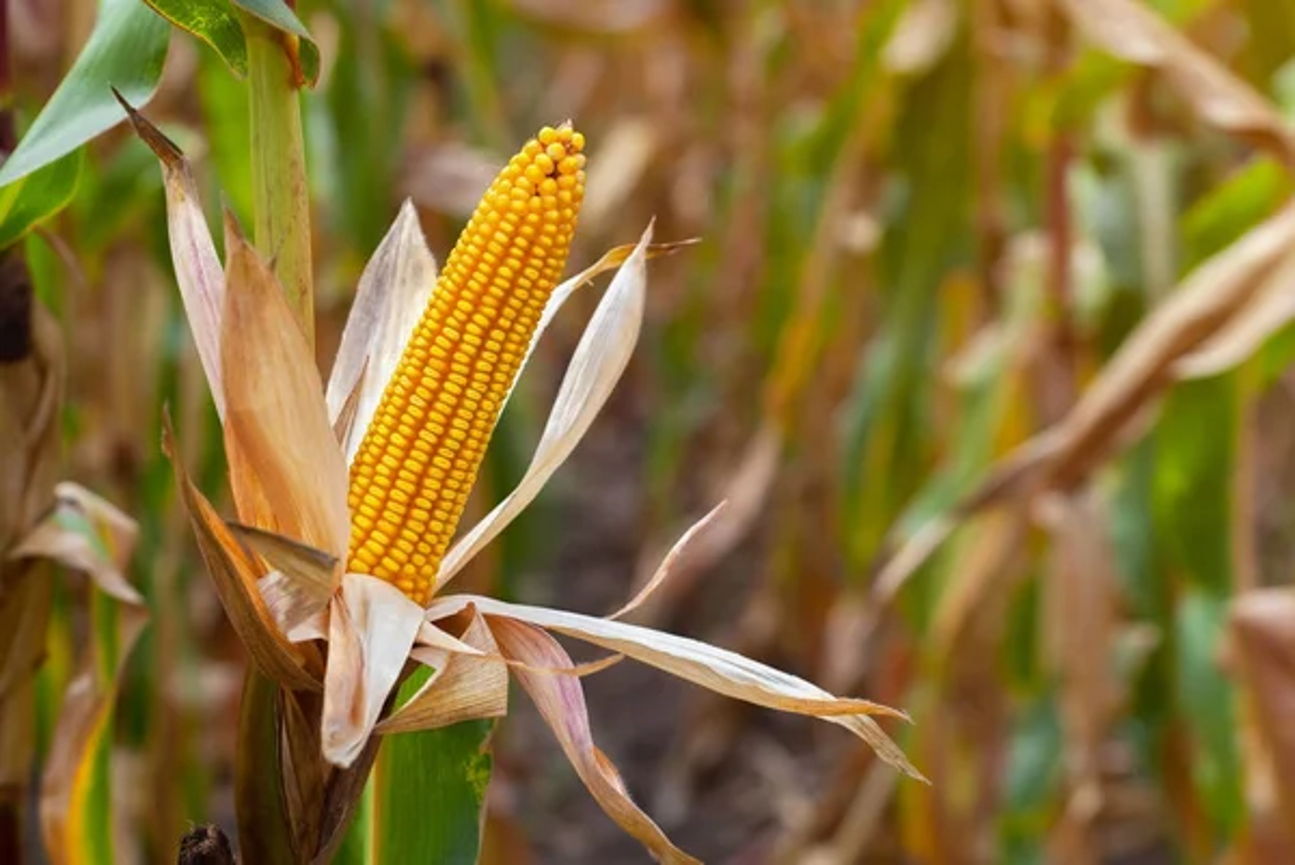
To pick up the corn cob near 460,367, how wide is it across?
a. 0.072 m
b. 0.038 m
b
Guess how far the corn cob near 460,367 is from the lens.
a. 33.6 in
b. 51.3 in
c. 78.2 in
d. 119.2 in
a
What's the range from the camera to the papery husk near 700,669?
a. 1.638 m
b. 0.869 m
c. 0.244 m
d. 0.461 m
b
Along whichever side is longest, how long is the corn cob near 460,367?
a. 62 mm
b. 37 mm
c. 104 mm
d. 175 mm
d
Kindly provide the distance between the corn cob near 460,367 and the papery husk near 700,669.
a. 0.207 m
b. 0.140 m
b
